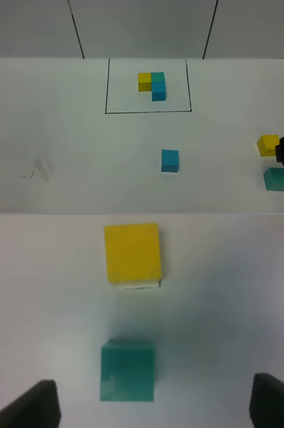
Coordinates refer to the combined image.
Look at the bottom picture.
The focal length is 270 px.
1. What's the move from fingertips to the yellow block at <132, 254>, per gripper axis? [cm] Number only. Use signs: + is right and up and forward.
-1.0, 4.6, 9.9
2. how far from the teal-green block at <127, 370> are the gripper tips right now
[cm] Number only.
7.5
